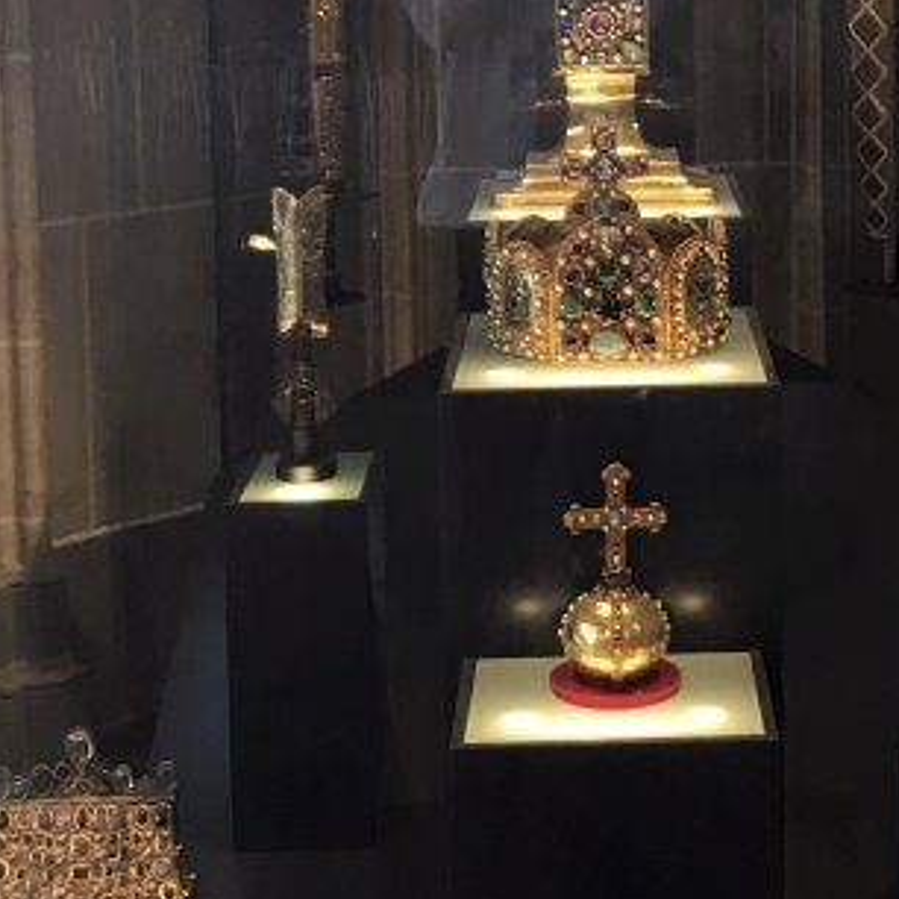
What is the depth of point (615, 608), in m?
3.027
